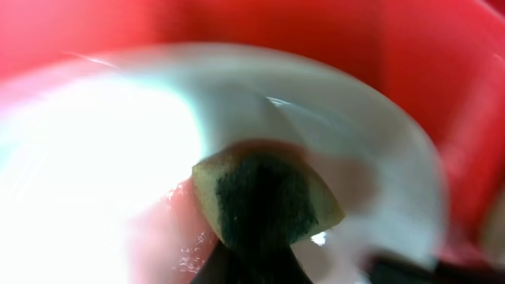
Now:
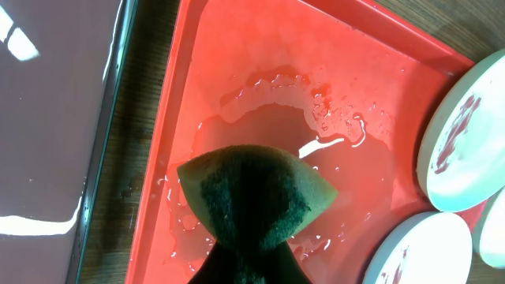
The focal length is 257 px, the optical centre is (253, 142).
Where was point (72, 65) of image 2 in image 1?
out of view
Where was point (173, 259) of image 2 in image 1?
out of view
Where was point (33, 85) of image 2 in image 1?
out of view
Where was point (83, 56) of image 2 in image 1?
out of view
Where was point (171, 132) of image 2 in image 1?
out of view
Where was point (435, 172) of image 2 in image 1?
out of view
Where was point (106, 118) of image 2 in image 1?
out of view
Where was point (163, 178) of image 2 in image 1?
out of view
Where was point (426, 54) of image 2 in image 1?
out of view
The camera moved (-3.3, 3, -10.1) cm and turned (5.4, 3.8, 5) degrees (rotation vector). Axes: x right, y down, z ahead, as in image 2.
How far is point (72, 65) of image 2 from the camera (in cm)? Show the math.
Same point in image 1: out of view, so can't triangulate
Depth by eye ≈ 12.9 cm
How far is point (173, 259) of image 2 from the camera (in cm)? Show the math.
Same point in image 1: out of view, so can't triangulate
Depth by eye ≈ 18.5 cm
